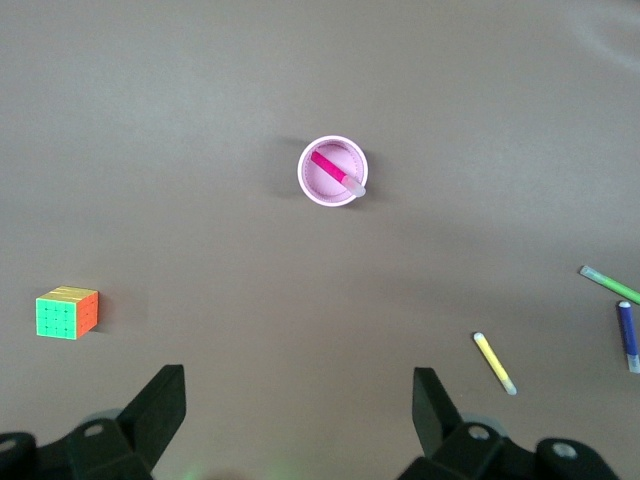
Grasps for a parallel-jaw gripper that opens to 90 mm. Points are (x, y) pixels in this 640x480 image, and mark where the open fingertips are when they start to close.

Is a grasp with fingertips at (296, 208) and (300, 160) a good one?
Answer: No

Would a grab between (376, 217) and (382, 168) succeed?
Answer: No

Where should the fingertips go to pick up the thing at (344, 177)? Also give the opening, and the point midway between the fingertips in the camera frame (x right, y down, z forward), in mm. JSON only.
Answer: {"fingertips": [[315, 168], [382, 170]], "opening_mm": 89, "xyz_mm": [35, -99, 513]}

